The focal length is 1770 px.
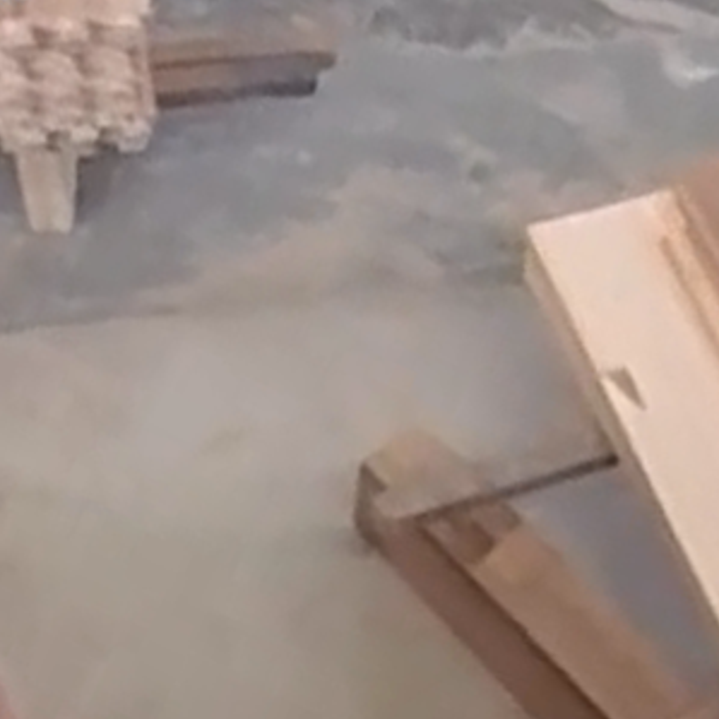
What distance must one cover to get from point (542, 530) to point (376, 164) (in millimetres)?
397

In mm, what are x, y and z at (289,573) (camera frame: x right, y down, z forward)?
(-54, 166, 1368)

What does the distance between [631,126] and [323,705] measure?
0.579 metres

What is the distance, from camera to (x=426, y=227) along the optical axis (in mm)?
1500

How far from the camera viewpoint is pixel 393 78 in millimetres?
1579

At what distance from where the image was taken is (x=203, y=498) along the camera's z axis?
1398 mm

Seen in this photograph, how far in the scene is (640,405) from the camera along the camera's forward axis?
1262 mm

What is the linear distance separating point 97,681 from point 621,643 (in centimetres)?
40.0

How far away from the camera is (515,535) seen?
1.263 m

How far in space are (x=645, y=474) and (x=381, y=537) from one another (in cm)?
19.9

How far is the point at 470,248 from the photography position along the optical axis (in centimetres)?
149.0

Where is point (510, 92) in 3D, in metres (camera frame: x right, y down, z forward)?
(0.131, -0.232, 1.584)

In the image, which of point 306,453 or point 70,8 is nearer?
point 70,8

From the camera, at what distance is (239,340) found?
1443 mm

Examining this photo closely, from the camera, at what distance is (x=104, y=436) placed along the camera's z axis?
1417 mm

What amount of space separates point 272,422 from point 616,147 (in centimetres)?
38.9

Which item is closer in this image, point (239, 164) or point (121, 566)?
point (121, 566)

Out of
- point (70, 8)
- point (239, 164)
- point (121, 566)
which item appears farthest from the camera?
point (239, 164)

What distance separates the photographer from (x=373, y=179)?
5.011ft

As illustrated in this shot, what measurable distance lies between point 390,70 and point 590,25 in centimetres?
18.9

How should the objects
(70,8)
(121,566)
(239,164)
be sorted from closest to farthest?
(70,8) → (121,566) → (239,164)

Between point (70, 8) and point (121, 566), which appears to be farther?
point (121, 566)

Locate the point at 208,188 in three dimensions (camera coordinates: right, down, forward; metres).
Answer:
(-0.129, -0.144, 1.512)
